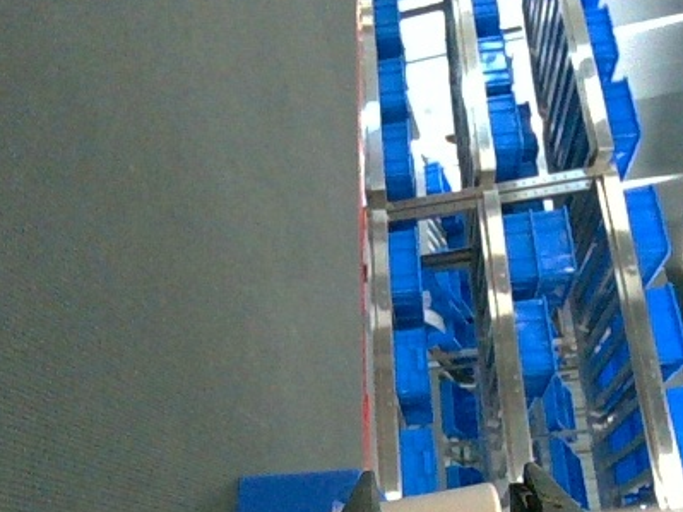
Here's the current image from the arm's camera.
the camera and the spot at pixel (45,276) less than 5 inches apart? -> No
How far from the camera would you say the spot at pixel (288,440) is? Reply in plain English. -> Around 22.3 inches.
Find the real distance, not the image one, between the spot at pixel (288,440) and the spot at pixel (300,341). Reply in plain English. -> Around 4.2 inches, point to point.
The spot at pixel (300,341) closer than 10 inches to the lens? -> No
